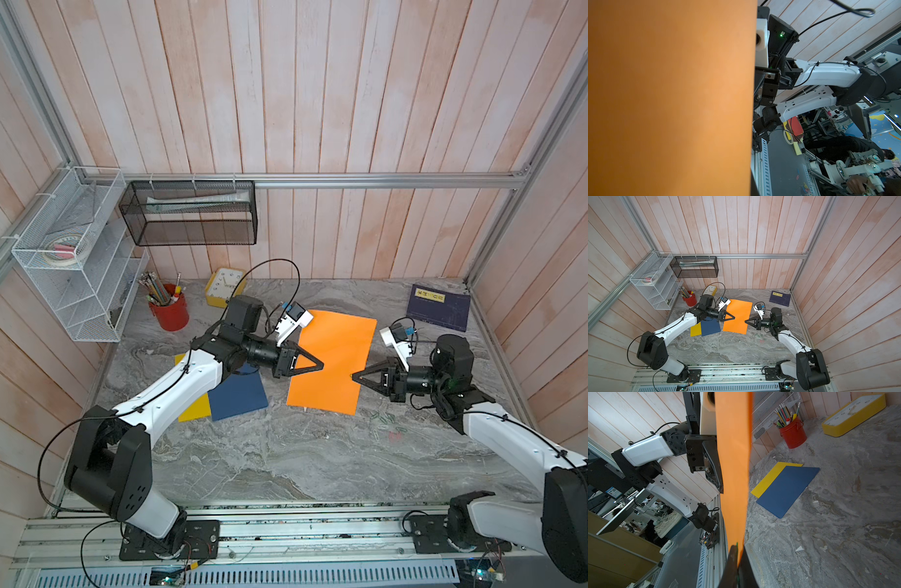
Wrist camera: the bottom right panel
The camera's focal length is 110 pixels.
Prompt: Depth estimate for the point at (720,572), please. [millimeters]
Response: 372 mm

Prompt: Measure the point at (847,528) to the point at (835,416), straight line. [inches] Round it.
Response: 16 in

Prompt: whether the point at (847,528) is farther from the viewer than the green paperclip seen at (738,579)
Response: yes

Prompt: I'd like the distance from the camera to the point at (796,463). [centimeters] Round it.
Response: 47 cm

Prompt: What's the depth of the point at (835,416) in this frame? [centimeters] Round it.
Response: 42 cm

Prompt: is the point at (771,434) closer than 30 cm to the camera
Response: no

